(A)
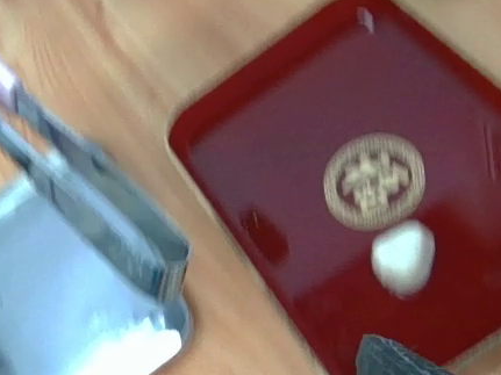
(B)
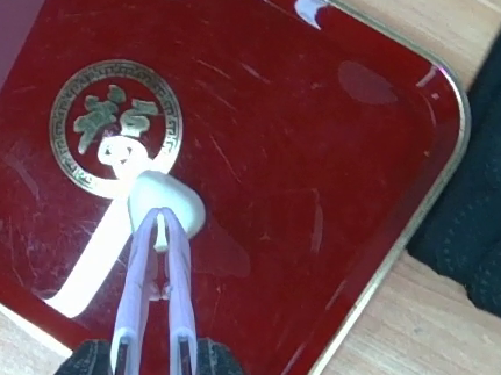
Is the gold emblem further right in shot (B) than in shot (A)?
no

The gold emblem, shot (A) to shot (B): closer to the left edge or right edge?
left edge

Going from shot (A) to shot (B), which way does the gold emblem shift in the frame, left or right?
left

